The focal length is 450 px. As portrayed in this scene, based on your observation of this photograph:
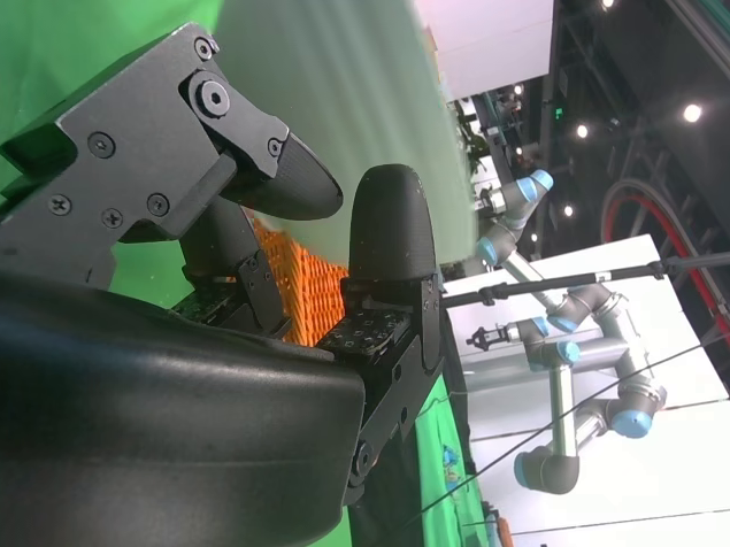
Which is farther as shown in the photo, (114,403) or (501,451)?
(501,451)

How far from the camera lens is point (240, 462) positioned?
81mm

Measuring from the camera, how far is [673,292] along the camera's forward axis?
1.995 m

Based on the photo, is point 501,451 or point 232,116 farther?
point 501,451

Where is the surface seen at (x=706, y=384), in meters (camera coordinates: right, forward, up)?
(1.397, 1.798, -0.454)

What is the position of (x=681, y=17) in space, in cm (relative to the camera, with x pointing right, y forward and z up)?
(241.8, 335.8, 195.8)

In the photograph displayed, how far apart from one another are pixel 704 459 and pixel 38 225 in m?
2.289

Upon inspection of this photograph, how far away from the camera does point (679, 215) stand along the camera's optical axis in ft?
15.345

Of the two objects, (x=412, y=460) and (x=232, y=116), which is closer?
(x=232, y=116)

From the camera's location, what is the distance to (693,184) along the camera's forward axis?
13.800ft

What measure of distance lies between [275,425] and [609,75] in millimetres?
6186

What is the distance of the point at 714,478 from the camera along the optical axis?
171.3cm

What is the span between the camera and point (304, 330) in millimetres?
339

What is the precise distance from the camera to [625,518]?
5.817ft

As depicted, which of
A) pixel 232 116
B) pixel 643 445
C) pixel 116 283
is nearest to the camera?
pixel 232 116

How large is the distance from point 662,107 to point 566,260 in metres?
3.271

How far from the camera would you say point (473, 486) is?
1.331 m

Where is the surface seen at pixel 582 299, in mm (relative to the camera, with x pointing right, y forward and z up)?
(868, 1772, -103)

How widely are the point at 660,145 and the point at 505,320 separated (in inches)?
143.21

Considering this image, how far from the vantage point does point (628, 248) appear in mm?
2077

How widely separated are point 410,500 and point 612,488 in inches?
56.06

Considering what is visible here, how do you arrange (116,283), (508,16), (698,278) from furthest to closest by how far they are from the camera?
(698,278)
(508,16)
(116,283)
